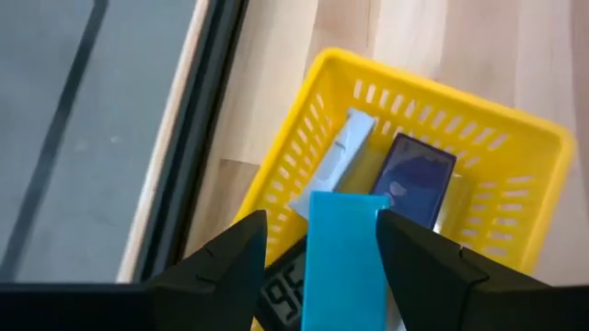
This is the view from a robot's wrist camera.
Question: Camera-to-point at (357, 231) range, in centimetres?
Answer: 12.5

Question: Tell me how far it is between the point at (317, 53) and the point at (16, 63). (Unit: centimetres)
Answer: 178.0

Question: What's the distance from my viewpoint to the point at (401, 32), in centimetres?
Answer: 19.5

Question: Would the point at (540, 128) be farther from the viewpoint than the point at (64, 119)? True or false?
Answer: false

